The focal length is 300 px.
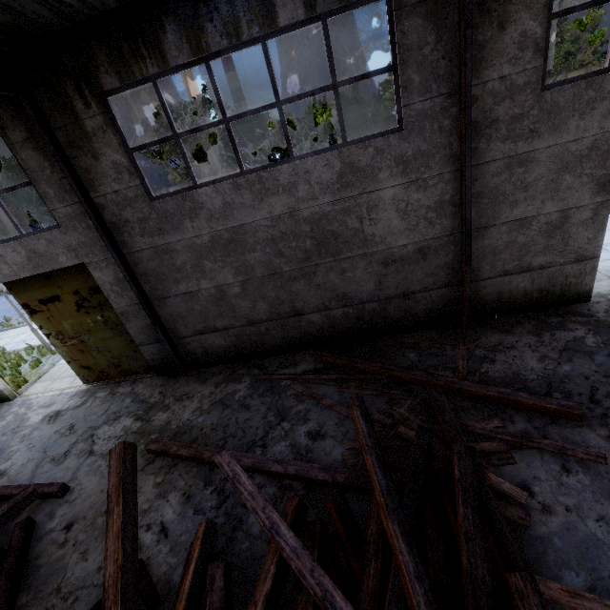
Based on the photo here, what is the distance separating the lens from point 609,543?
3764mm

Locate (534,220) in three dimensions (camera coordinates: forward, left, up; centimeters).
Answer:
(662, -497, 183)

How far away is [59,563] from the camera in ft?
17.3

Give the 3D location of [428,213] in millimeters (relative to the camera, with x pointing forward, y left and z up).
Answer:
(6668, -2698, 1990)

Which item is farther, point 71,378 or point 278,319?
point 71,378

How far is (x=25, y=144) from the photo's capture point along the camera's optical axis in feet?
21.0

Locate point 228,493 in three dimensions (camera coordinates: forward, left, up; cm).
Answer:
(560, 141, -346)

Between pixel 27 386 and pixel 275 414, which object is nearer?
pixel 275 414

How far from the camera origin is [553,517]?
412 cm

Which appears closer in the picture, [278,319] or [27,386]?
[278,319]

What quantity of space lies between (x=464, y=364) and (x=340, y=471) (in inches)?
143

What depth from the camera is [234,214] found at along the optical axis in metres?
6.91

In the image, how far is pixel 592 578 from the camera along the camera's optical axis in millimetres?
3555

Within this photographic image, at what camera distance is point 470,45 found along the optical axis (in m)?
5.05

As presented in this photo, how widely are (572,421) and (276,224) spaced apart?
665 cm

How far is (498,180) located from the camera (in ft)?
20.6

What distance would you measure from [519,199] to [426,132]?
2491 mm

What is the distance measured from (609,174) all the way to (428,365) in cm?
524

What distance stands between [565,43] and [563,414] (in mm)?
45112

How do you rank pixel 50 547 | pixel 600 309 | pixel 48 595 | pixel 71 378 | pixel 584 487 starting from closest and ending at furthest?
pixel 584 487, pixel 48 595, pixel 50 547, pixel 600 309, pixel 71 378

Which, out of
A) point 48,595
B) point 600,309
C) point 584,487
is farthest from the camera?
point 600,309

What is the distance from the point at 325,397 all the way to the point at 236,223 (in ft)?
14.7

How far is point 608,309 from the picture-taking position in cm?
713
